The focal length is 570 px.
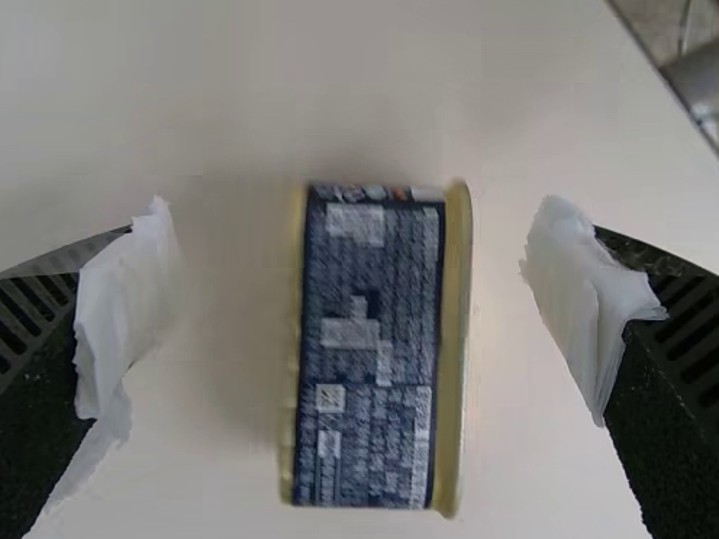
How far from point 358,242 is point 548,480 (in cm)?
14.3

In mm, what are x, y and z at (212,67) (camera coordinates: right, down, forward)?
(-53, -73, 203)

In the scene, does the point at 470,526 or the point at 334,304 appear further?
the point at 470,526

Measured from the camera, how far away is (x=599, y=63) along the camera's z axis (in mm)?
216

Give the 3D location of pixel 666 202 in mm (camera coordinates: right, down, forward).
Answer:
(125, -27, 223)

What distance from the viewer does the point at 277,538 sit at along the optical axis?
0.715 feet

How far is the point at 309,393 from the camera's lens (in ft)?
0.484

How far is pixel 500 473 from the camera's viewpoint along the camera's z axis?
0.224 m

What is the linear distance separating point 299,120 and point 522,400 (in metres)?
0.137

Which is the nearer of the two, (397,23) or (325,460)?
(325,460)

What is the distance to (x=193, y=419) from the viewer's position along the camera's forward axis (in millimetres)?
211

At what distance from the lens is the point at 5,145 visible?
197mm

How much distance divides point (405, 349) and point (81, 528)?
144 millimetres

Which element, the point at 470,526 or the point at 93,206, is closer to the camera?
the point at 93,206

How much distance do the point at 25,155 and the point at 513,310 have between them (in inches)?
7.24

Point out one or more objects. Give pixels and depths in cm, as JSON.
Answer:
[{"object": "can", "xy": [370, 345], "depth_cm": 14.7}]

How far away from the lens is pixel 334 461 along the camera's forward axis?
0.149 metres

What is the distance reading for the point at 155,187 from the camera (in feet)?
0.665
